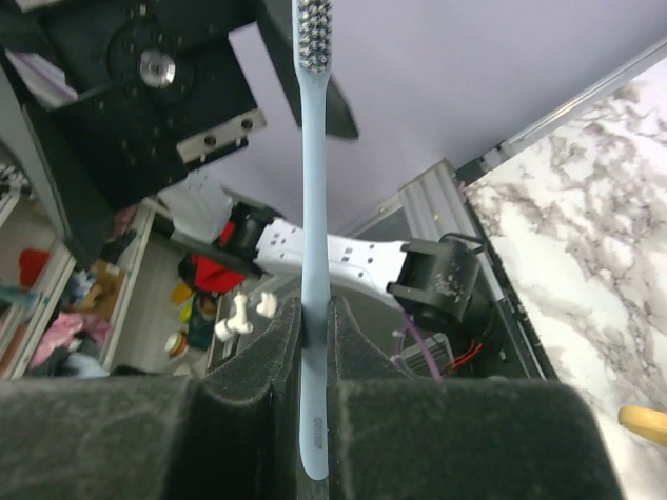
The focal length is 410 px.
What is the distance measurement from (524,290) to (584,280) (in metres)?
0.064

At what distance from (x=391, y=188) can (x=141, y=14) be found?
562 mm

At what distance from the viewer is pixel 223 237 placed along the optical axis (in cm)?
53.0

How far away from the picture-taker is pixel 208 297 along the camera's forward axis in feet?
7.640

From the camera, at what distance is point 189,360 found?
7.824ft

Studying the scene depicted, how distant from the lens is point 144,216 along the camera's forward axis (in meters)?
2.605

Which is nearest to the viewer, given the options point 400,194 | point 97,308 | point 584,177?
point 584,177

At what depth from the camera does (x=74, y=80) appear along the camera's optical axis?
182mm

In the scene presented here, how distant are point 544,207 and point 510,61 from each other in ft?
0.697

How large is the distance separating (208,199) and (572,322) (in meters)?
0.407

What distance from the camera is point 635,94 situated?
19.76 inches

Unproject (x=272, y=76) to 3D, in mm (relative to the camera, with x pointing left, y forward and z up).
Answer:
(81, 546, 230)

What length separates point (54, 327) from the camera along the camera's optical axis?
173.2 centimetres

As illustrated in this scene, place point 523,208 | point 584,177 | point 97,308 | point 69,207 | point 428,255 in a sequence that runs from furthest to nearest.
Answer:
point 97,308 → point 523,208 → point 584,177 → point 428,255 → point 69,207

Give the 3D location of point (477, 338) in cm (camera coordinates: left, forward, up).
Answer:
(-16.8, 47.7, -10.3)

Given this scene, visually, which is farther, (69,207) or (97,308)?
(97,308)

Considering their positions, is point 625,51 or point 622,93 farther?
point 625,51

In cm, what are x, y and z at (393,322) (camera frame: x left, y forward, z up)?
(-8.5, 58.1, -10.2)

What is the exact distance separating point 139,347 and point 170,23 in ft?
8.204

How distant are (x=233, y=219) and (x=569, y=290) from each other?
1.335ft

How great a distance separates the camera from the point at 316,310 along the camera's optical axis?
13.2 centimetres

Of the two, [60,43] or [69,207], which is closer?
[69,207]

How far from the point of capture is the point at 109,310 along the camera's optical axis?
2.017 metres
